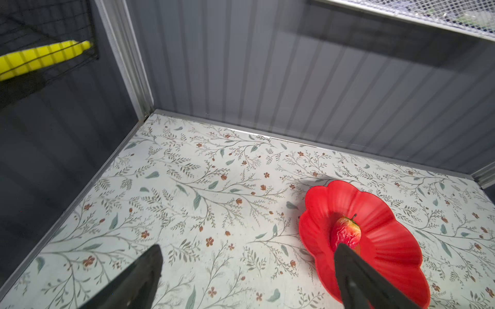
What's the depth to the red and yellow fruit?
approximately 362 mm
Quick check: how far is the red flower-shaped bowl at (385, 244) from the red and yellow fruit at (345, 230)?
approximately 112 mm
